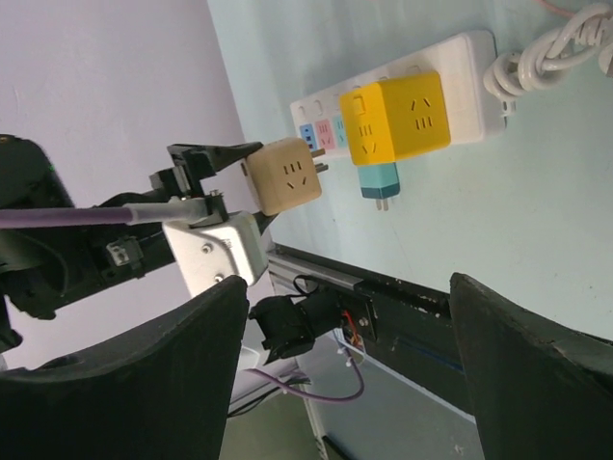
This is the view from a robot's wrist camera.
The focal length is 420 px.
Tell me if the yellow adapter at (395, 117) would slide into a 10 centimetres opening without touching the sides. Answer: yes
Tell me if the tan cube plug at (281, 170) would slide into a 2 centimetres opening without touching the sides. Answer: no
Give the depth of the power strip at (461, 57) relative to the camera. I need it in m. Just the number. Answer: 0.30
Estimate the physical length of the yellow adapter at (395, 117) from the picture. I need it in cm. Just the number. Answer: 8
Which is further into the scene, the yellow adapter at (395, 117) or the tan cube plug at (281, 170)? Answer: tan cube plug
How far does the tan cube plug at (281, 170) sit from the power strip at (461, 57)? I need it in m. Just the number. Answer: 0.17
